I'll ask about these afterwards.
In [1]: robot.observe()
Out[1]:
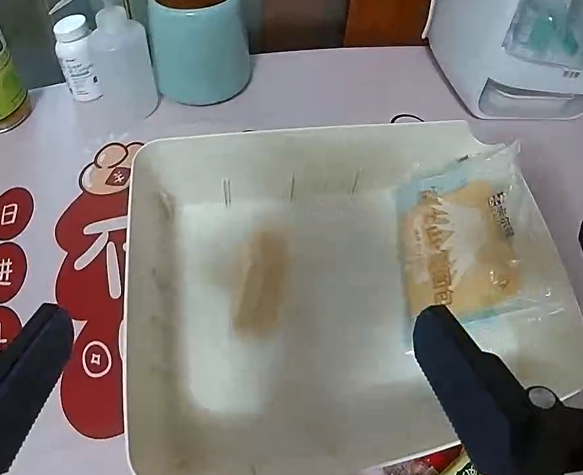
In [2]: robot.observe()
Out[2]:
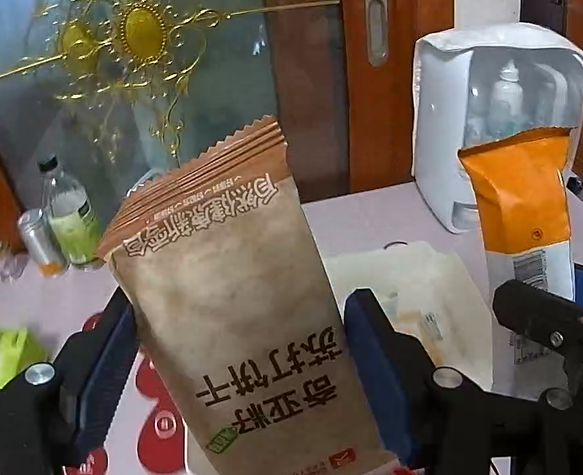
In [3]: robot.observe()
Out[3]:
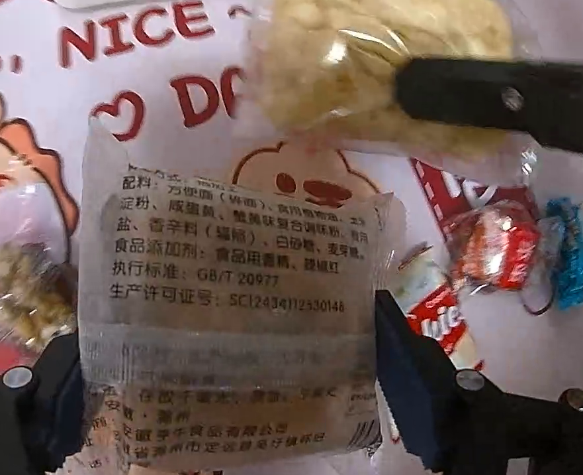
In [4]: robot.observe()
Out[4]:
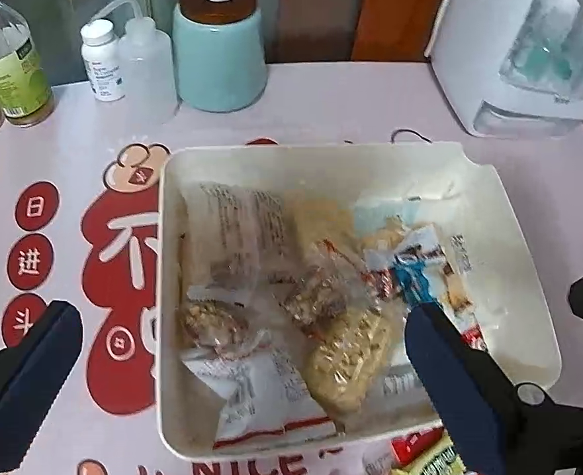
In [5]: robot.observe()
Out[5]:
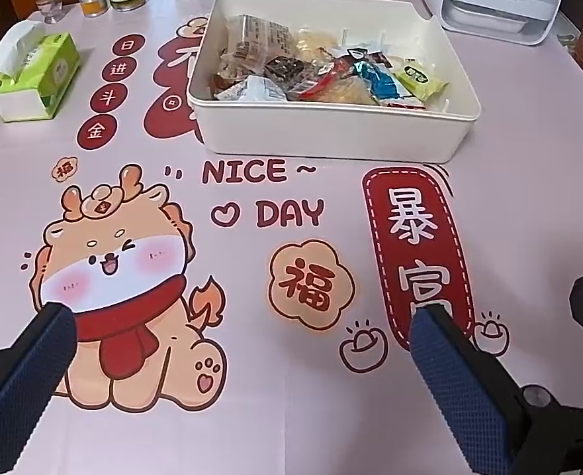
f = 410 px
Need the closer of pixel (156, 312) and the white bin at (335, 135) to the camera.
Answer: pixel (156, 312)
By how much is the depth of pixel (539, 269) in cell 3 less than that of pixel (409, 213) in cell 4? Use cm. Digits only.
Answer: 18.2
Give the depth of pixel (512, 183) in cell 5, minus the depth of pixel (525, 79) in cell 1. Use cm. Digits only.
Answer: 7.3
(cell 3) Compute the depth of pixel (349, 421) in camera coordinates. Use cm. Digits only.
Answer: 9.9
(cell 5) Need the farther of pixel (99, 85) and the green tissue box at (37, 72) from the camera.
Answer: pixel (99, 85)
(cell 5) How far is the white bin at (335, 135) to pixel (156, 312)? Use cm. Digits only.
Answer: 25.3
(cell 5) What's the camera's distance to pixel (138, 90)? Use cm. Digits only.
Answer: 51.0
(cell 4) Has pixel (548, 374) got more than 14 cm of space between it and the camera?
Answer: Yes
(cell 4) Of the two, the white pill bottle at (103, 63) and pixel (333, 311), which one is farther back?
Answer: white pill bottle at (103, 63)
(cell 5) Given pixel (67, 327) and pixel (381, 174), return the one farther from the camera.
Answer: pixel (381, 174)
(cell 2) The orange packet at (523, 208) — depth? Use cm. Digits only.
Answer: 13.9
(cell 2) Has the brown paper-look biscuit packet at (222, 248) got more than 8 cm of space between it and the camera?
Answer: Yes
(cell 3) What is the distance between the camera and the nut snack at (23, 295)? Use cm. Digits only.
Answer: 13.4
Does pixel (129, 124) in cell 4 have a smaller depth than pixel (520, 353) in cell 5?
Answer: No
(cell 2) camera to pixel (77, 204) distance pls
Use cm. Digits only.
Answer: 54.5
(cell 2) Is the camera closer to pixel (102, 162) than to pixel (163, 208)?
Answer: No
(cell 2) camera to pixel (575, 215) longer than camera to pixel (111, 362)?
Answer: Yes
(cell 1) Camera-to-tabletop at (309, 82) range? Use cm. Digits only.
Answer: 46.8
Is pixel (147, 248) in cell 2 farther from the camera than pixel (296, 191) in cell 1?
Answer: No
